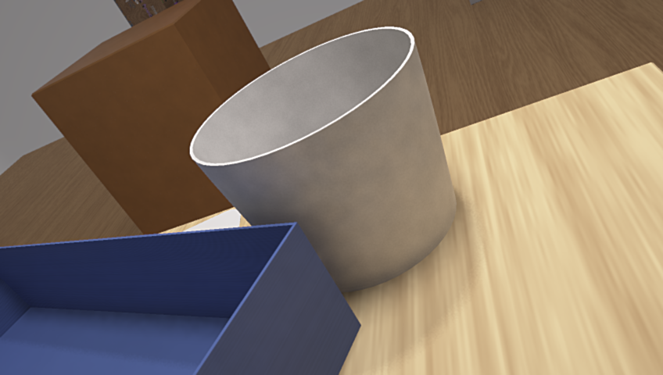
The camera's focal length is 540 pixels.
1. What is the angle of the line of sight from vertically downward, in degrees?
62°
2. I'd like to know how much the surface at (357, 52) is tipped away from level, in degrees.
85°
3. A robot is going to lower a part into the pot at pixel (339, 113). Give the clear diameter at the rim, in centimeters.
13.9 cm
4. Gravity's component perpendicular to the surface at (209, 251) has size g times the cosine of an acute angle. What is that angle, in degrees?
90°
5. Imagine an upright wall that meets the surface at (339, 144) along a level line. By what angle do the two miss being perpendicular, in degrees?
85°
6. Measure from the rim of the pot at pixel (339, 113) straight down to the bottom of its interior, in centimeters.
10.3 cm
